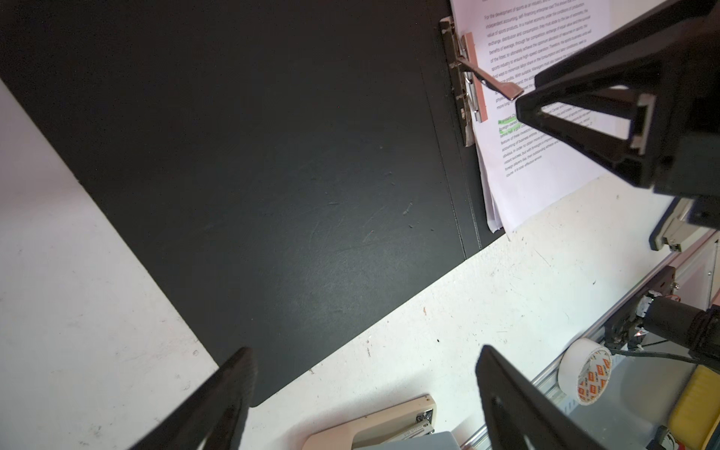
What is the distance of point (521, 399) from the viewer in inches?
2.74

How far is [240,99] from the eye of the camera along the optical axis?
0.162 m

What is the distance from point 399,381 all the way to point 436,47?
0.300 m

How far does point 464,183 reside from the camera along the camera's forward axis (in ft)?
0.810

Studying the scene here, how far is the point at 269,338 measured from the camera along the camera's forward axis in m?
0.201

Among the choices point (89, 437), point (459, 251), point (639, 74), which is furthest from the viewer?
point (459, 251)

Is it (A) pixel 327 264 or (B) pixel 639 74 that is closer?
(B) pixel 639 74

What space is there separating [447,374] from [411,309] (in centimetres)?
10.5

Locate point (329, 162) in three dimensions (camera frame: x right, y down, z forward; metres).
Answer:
(-0.025, -0.042, 0.192)

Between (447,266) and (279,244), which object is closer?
(279,244)

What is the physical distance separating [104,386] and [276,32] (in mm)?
243

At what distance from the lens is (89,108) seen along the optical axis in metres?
0.137

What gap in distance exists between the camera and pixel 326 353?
0.223 metres

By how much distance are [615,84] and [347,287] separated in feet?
0.684

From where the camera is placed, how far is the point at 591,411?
18.22 inches

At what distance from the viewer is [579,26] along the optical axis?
0.267m

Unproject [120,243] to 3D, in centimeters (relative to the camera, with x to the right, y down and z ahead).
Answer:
(-14.7, 1.3, 15.4)

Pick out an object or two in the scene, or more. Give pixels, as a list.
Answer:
- raised clamp lever (490, 81)
